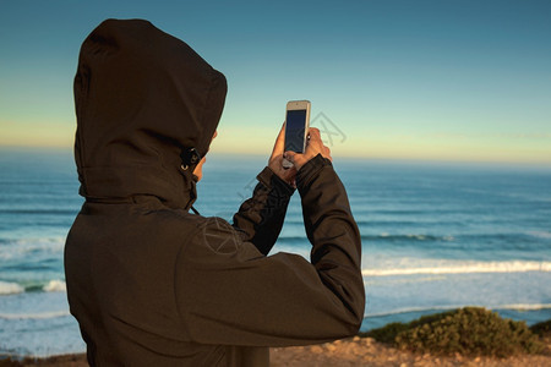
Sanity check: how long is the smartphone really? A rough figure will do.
13 cm

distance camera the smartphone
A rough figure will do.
125 cm

